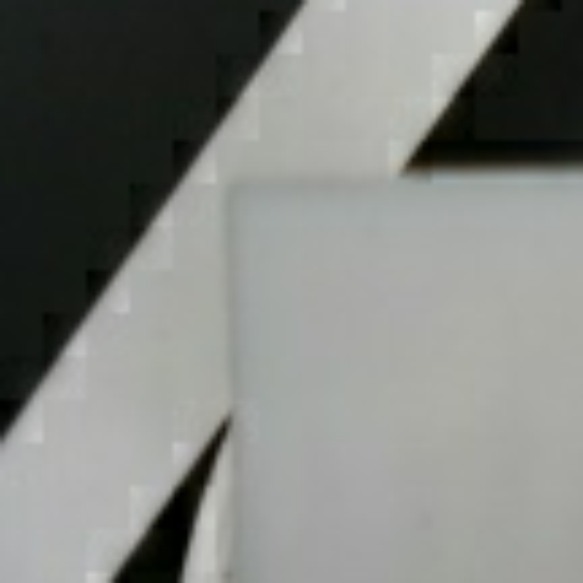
What distance is the held block at (x=477, y=423) from the camera at? I need it in cm. Return JSON.
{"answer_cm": 11}
What distance is point (x=35, y=358) from the camera at? I need it in cm. Return JSON.
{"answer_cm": 18}
What distance is point (x=62, y=423) from the camera at? I need it in cm. Return JSON.
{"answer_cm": 14}
What distance is point (x=407, y=321) from the camera at? I need it in cm. Return JSON.
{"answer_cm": 11}
What distance is point (x=375, y=56) from the camera at? I need it in cm. Return JSON.
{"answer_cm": 13}
